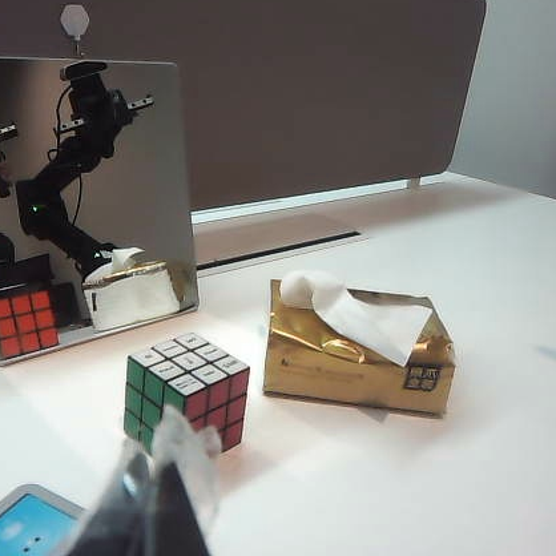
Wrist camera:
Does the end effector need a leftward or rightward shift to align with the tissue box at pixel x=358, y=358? Hmm, right.
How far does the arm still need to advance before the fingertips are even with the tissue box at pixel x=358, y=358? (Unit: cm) 27.5 cm.
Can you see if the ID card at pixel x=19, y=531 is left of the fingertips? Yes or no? Yes
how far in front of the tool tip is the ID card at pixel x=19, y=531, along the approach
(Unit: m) Approximately 0.138 m.
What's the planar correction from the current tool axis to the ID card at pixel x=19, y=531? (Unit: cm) Shift 9.1 cm left and 20.8 cm down.
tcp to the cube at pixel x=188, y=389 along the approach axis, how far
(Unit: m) 0.202 m more.
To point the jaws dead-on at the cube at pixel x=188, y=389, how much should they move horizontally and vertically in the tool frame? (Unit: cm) You'd move 0.5 cm left and 16.9 cm down.
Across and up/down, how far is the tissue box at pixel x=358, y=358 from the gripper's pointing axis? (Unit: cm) You'd move 11.4 cm right and 20.7 cm down.
